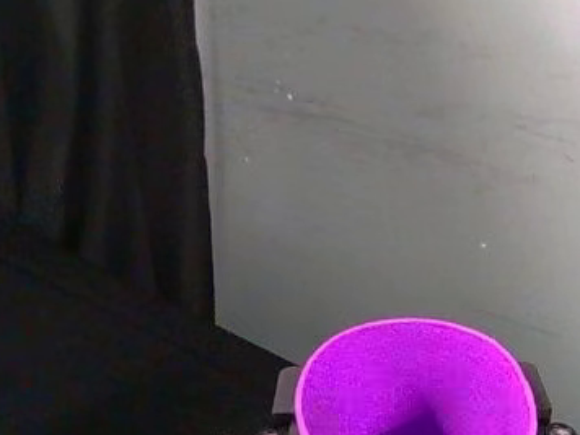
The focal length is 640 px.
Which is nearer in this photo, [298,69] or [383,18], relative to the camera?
[383,18]

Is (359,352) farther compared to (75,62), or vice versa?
(75,62)

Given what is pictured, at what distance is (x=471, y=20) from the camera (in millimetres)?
718

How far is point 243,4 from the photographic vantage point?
0.943 m

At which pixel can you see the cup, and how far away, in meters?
(414, 430), 0.167 meters

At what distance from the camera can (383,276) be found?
913 mm

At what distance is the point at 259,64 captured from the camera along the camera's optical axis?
953 millimetres

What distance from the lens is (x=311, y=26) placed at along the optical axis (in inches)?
34.33

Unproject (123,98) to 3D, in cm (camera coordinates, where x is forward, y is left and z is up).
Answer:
(100.2, 25.3, 18.4)

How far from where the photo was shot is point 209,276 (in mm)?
1119

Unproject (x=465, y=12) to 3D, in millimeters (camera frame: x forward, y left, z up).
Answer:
(721, -206, 242)

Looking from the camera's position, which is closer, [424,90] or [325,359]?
[325,359]

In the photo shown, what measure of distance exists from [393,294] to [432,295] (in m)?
0.064

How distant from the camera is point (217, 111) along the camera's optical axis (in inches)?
41.01

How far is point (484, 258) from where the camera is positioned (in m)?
0.799

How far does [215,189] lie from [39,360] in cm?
49.8

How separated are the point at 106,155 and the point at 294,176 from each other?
290mm

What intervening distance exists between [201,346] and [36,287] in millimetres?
230
